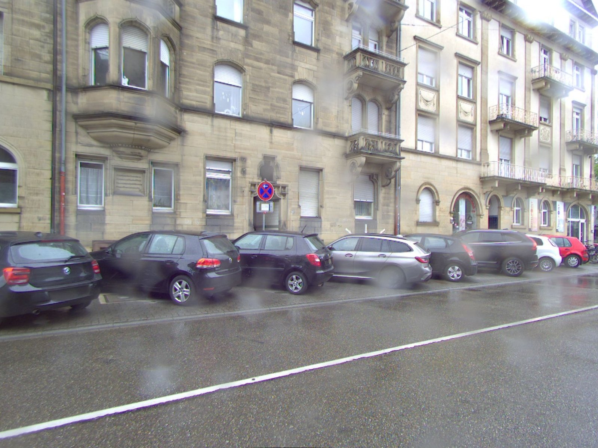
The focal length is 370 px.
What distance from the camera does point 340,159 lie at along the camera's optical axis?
17306 mm

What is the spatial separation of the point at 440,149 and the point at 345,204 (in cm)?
771

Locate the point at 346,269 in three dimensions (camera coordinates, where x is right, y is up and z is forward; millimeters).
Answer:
(1405, -1287, 10887)

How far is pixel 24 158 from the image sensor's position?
10868 mm

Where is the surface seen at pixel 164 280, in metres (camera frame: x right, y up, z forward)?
(-2.81, -1.14, 7.59)

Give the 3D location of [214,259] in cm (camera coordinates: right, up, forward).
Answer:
(-179, -73, 772)

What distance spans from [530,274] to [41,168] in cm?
1713

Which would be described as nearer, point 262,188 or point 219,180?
point 262,188

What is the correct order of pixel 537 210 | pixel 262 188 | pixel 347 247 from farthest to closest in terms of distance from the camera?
1. pixel 537 210
2. pixel 347 247
3. pixel 262 188

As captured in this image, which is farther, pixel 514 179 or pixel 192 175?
pixel 514 179

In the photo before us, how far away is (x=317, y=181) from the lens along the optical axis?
16805mm

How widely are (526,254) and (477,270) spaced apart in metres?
1.75

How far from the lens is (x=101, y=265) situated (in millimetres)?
6439

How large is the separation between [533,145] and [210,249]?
2743 centimetres

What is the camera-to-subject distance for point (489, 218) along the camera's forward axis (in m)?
24.8

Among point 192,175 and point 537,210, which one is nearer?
point 192,175

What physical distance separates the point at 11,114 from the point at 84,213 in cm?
334

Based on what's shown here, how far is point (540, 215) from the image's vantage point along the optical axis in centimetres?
2824

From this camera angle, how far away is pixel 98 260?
663 cm

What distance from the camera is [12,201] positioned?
1089cm

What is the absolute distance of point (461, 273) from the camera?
13.4m

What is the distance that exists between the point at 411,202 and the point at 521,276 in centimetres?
747

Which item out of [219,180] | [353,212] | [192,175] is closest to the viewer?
[192,175]
